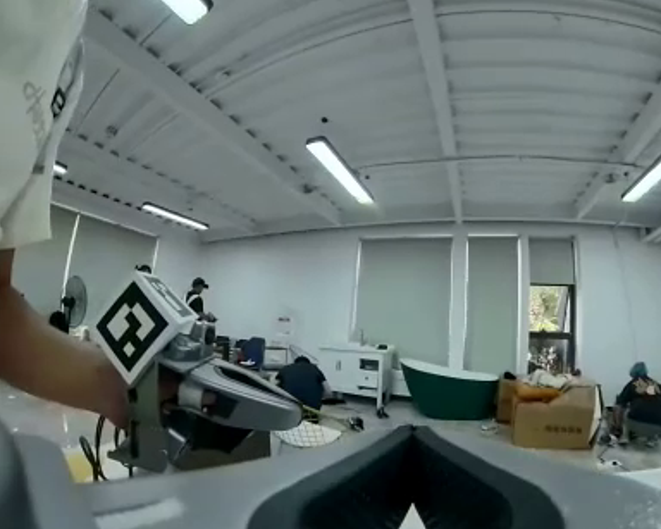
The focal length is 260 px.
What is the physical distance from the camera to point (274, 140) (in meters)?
2.631

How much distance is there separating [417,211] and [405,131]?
1.514 meters

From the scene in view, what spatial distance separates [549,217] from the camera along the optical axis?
8.395 ft

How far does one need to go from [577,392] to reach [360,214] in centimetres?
353.6

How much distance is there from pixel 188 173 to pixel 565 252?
5.167m

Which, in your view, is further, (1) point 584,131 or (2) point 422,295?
(2) point 422,295

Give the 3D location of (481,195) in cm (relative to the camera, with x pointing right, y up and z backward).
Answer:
(180.2, 92.4, -286.2)

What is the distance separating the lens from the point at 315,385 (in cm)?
257.5

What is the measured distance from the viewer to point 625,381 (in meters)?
1.618

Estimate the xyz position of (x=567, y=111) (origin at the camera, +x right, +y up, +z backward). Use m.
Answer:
(1.679, 1.300, -1.361)

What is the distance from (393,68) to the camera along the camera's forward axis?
5.269ft

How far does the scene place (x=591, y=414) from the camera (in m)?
1.187

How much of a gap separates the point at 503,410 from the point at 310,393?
2.075 meters

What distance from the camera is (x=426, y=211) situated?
3.456 meters

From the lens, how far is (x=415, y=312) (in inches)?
137.06

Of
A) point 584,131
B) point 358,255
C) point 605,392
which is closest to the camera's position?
point 584,131

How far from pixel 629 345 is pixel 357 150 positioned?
157.99 inches

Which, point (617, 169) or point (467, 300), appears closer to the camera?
point (617, 169)

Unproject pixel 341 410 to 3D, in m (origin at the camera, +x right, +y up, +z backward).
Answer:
(0.058, -1.734, -2.859)

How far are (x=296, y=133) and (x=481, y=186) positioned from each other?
207.9 cm

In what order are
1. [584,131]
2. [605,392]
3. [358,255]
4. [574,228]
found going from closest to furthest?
[584,131] → [605,392] → [574,228] → [358,255]

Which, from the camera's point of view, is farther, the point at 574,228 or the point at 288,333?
the point at 288,333

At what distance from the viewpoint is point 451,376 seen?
241.6 cm
